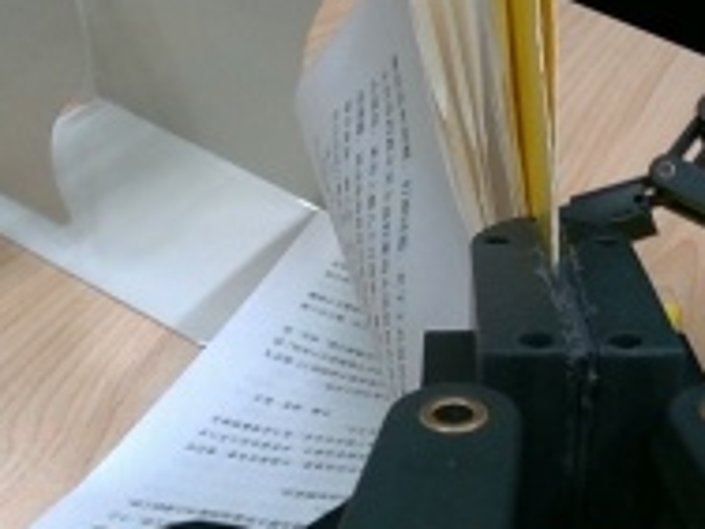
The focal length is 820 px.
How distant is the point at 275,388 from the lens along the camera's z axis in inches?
11.16

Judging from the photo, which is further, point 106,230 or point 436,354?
point 106,230

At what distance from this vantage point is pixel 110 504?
25.0cm

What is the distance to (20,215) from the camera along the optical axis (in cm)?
33.1

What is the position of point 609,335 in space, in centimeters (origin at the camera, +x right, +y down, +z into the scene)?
(2.8, 0.8, 8.6)

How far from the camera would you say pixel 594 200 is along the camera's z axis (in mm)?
227

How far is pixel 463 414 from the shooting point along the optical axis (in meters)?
0.08

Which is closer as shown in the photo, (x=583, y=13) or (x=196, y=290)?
(x=196, y=290)

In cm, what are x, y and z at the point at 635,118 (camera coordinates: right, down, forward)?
(15.1, -7.9, 42.1)

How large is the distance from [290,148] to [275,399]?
0.357 feet

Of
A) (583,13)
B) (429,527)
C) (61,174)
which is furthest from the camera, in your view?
(583,13)

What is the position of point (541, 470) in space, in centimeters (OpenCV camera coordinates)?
(2.0, 2.2, 8.4)

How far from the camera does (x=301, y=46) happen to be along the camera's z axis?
1.010 ft

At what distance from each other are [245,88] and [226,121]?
22 mm

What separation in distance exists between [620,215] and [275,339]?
0.13 m

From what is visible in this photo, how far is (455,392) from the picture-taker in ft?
0.27

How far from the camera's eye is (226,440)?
268mm

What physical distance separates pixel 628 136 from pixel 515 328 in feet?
1.16

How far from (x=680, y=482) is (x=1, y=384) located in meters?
0.25

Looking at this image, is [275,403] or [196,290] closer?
[275,403]

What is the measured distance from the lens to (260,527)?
24.7cm

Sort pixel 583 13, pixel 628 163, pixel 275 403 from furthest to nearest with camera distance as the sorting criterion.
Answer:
pixel 583 13, pixel 628 163, pixel 275 403

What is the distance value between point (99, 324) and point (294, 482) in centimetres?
9.2
